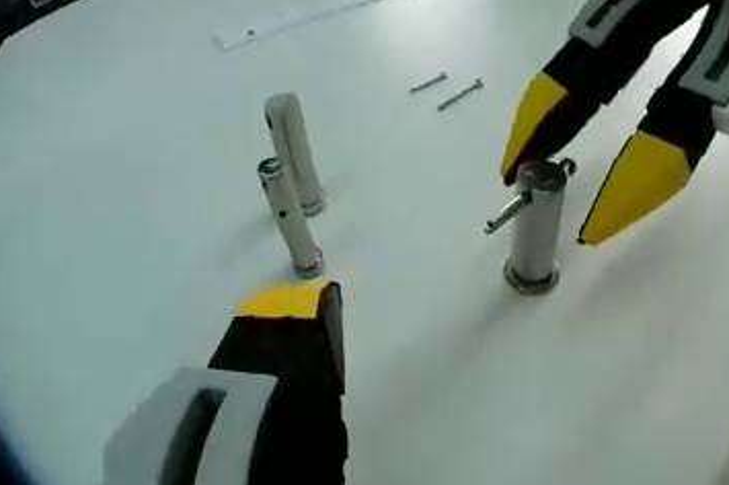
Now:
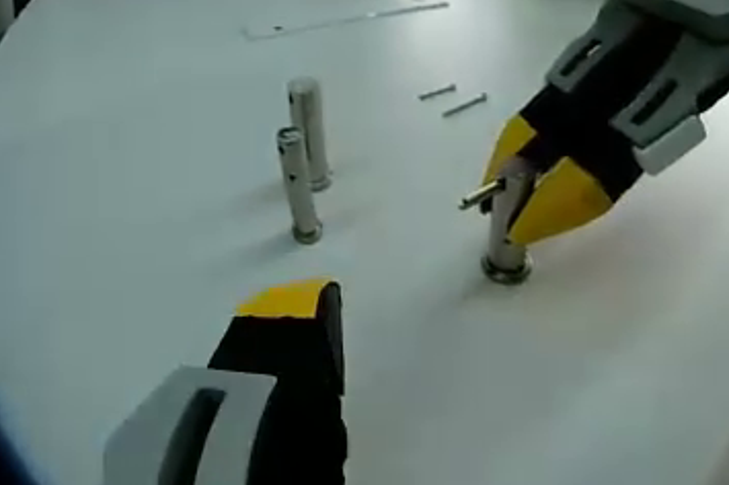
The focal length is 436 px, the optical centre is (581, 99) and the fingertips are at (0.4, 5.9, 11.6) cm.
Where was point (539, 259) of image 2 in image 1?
[566, 262]
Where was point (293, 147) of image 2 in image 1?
[278, 180]
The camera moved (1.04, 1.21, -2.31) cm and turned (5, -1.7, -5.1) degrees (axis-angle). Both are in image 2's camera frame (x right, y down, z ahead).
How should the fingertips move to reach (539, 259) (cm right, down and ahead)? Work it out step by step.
Same point in image 1: (566, 262)
Lens distortion: small
With the camera's turn undone = (566, 262) rotated by (-5, 1.7, 5.1) degrees = (562, 305)
Parallax in y = 305 - 259 = 46 px
Pixels from centre = 305 - 99 = 206 px
Depth = (focal length · move down - pixels from centre · move ahead) / parallax = (436 · 1.21 - 206 · (-2.31)) / 46 = (527.56 - (-475.86)) / 46 = 1003.42 / 46 = 21.8 cm
Right of the camera ≈ -2.2 cm
Down from the camera ≈ 8.4 cm
Offset = (right, down, depth) - fingertips = (-2.2, 8.4, 21.8) - (0.4, 5.9, 11.6) = (-2.6, 2.5, 10.2) cm
If I closed now, would that point be between the fingertips? no
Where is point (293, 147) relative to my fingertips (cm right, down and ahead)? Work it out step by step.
Same point in image 1: (278, 180)
Lens distortion: noticeable, but triangulation still works here
With the camera's turn undone = (278, 180) rotated by (-5, 1.7, 5.1) degrees = (284, 191)
Parallax in y = 191 - 147 = 44 px
Pixels from centre = 191 - 99 = 92 px
Depth = (focal length · move down - pixels from centre · move ahead) / parallax = (436 · 1.21 - 92 · (-2.31)) / 44 = (527.56 - (-212.52)) / 44 = 740.08 / 44 = 16.8 cm
Right of the camera ≈ -13.2 cm
Down from the camera ≈ 2.2 cm
Offset = (right, down, depth) - fingertips = (-13.2, 2.2, 16.8) - (0.4, 5.9, 11.6) = (-13.6, -3.7, 5.2) cm
If I closed now, would that point be between the fingertips? no
